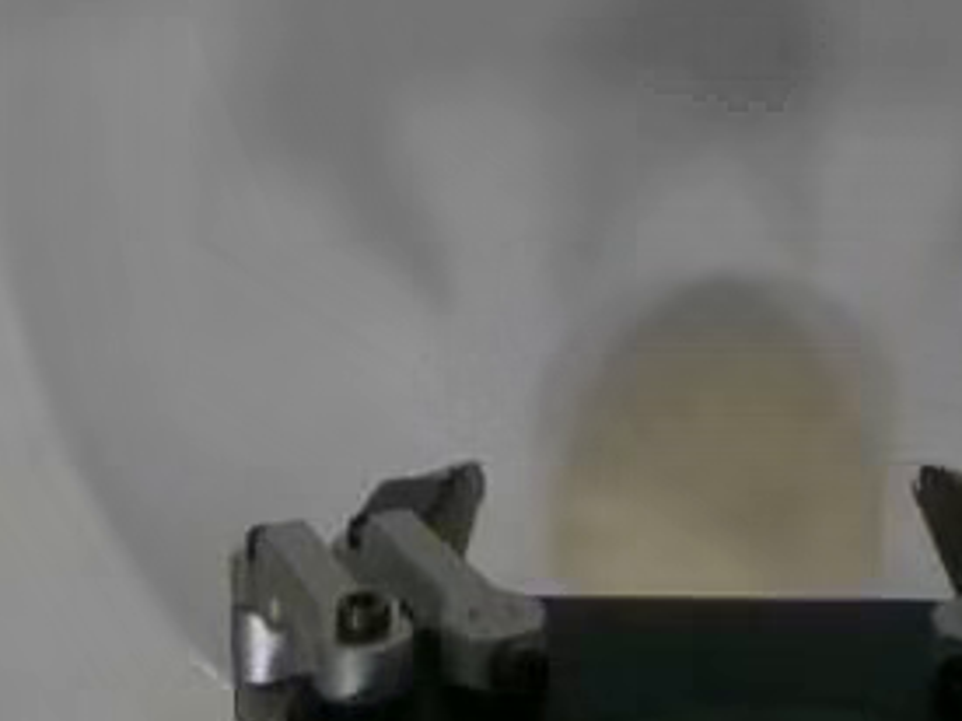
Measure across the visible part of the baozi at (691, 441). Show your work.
Physical size ~ 7.7 cm
Edges: (564, 441), (869, 441)
Size in the image = 869 - 564 = 305 px
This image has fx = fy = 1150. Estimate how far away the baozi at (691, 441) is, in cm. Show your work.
Depth = focal length * physical size / size in the image = 1150 * 7.7 / 305 = 29.0 cm
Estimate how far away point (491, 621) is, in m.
0.147
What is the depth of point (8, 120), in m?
0.252
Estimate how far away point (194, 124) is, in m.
0.264
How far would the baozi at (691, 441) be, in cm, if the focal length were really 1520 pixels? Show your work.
Depth = focal length * physical size / size in the image = 1520 * 7.7 / 305 = 38.4 cm
